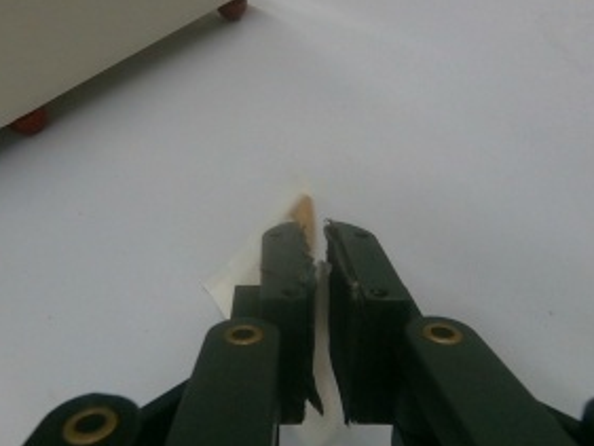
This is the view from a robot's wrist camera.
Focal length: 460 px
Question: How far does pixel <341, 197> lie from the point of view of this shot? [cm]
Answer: 17.5 cm

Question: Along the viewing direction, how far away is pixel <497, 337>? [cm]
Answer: 14.3 cm

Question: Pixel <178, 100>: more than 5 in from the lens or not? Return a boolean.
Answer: True

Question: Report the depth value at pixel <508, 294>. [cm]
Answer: 15.2 cm

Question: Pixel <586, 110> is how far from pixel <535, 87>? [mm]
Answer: 23 mm

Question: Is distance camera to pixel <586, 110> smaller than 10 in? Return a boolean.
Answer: True

